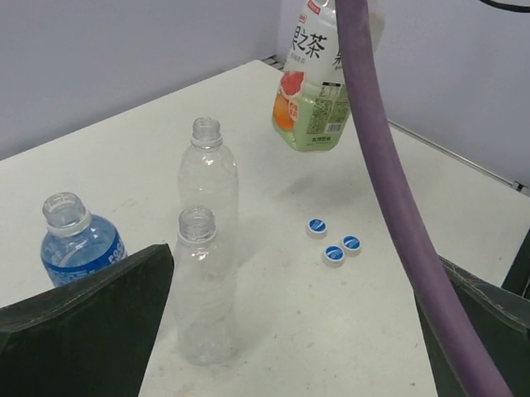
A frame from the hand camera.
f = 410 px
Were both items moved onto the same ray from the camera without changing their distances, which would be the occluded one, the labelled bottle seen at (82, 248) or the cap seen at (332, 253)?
The cap

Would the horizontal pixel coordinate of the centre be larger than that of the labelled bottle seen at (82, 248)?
Yes

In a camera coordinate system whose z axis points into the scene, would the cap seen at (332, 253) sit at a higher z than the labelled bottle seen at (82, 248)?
Yes

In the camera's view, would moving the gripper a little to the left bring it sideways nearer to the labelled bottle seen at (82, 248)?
Yes

